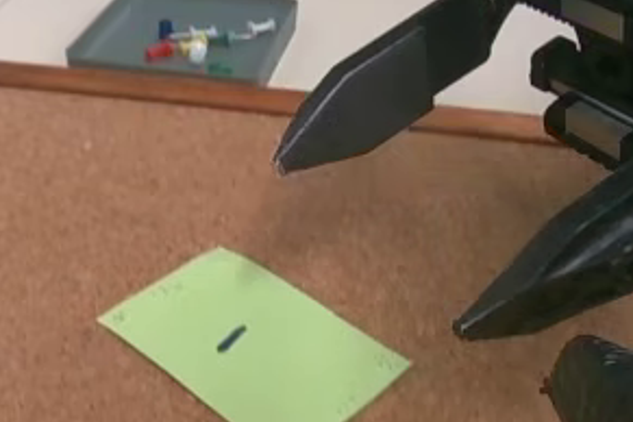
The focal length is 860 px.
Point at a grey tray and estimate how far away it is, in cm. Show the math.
Position in the image: (120, 38)
Endpoints: (92, 23), (287, 41)
Size in pixels = √((287 - 92)² + (41 - 23)²) = 196 px
Real size ≈ 9.5 cm
Depth = focal length × real size / size in pixels = 860 × 9.5 / 196 = 41.7 cm
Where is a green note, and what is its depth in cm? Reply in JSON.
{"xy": [246, 342], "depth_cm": 23.8}
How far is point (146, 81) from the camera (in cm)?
35.2
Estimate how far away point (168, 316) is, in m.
0.246
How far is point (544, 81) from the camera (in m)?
0.225
